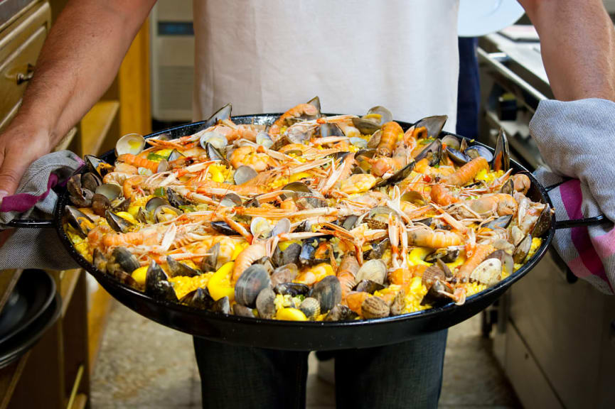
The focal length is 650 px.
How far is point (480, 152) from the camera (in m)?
1.188
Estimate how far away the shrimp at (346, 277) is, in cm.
84.2
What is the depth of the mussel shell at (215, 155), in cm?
116.5
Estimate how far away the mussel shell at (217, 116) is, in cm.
130.9
